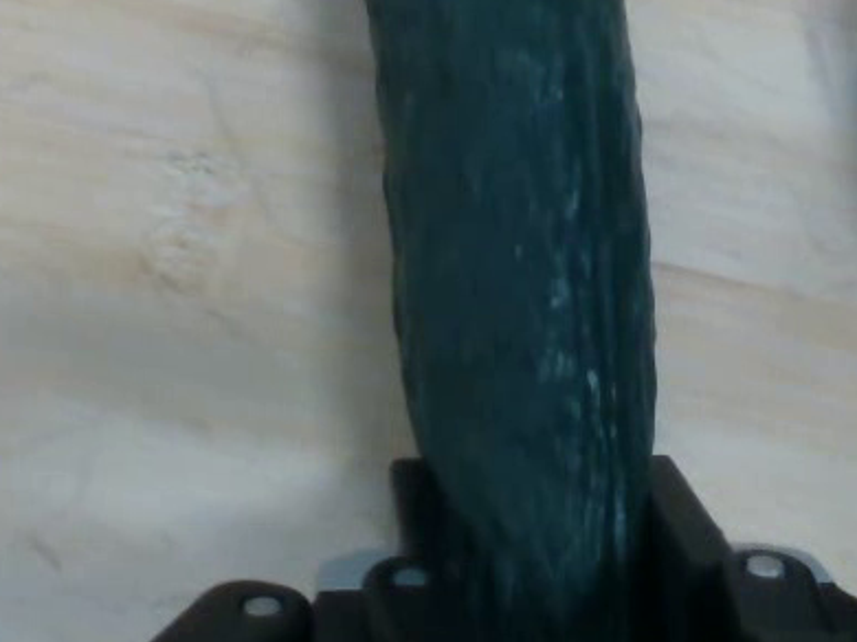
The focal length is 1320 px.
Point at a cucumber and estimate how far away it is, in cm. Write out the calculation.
Location: (517, 297)
Opposite edges: (394, 308), (652, 281)
Size in pixels = √((652 - 394)² + (308 - 281)²) = 259 px
Real size ≈ 3.6 cm
Distance = focal length · real size / size in pixels = 1320 · 3.6 / 259 = 18.3 cm
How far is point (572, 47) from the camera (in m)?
0.184
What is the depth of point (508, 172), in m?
0.182
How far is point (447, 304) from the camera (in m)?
0.183
